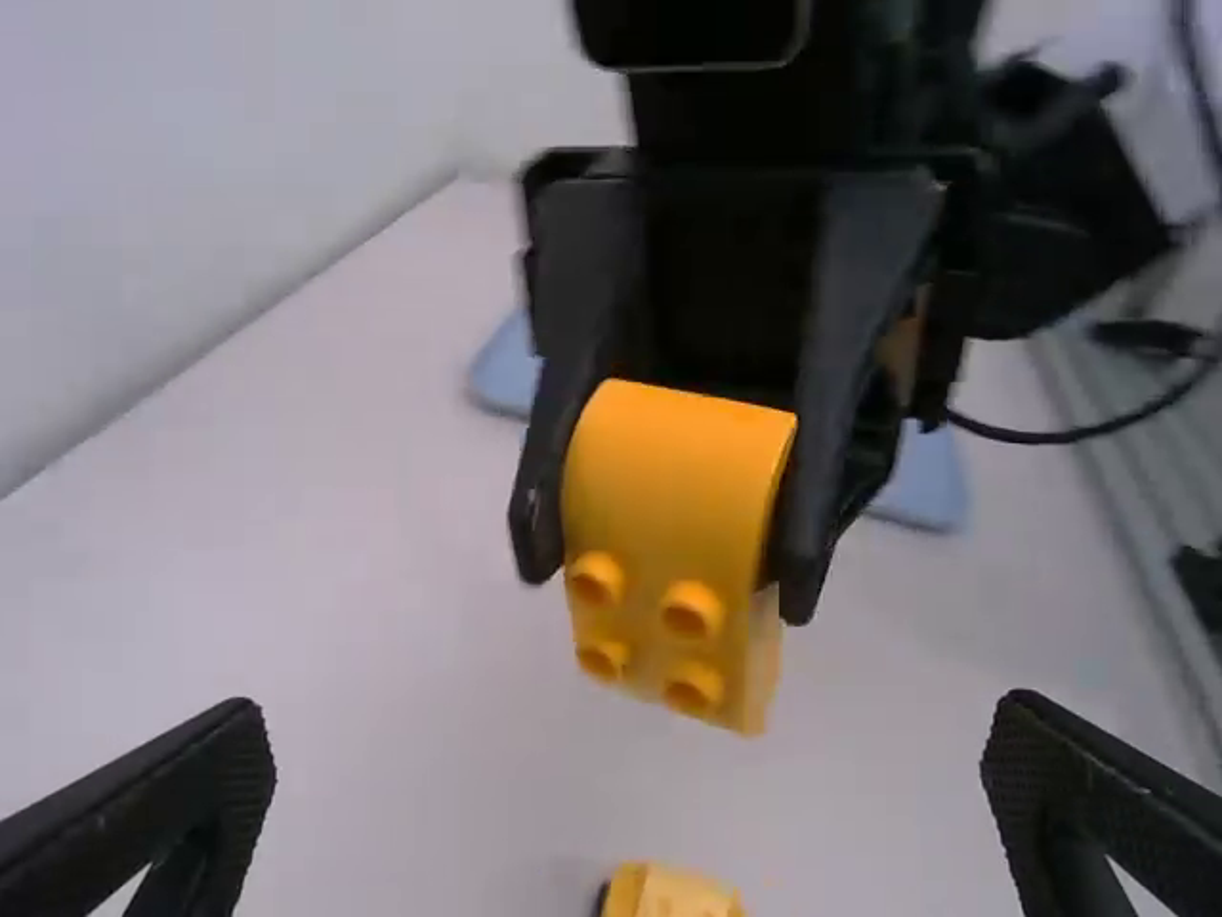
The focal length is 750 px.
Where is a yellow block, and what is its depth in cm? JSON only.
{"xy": [667, 514], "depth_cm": 10.3}
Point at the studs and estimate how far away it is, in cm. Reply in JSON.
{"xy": [692, 612], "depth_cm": 10.3}
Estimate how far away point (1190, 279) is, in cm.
72.4
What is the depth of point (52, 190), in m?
0.410
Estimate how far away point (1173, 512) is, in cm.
55.3
